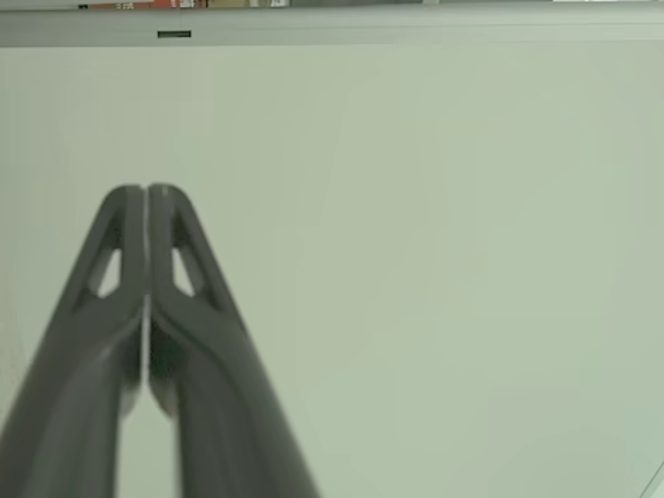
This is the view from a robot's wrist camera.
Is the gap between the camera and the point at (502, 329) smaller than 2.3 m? Yes.
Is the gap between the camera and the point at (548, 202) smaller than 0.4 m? No.
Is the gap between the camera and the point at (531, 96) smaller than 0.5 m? No.
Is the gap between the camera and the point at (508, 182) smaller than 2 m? Yes.
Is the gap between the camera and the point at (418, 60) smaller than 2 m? Yes.
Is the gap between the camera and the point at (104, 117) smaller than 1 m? Yes.
